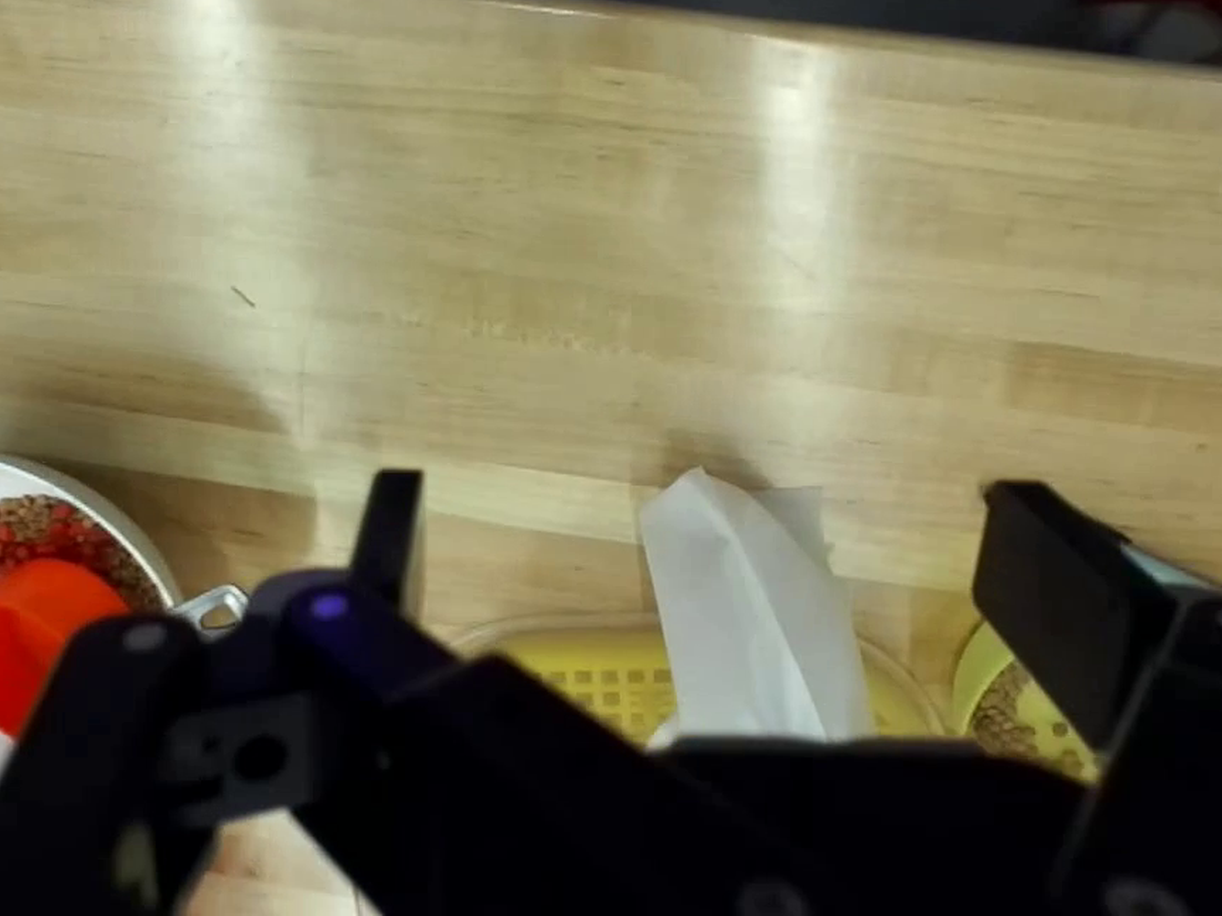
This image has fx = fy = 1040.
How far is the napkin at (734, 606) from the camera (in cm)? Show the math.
Physical size ≈ 7.5 cm
Edges: (658, 610), (852, 600)
Size in pixels = √((852 − 658)² + (610 − 600)²) = 194 px
Depth = focal length × physical size ÷ size in pixels = 1040 × 7.5 ÷ 194 = 40.2 cm
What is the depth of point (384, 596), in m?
0.12
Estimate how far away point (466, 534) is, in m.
0.43
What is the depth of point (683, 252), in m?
0.39
